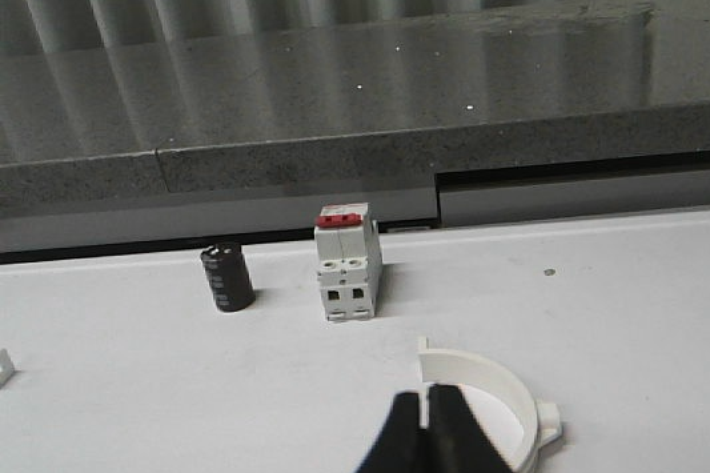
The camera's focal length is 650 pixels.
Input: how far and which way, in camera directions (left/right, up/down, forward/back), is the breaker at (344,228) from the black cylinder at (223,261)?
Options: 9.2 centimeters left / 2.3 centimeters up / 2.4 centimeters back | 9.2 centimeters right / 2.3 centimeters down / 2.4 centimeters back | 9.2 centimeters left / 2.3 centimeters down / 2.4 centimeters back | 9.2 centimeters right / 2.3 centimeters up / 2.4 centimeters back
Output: 9.2 centimeters right / 2.3 centimeters up / 2.4 centimeters back
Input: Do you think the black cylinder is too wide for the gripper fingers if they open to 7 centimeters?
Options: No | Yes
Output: No
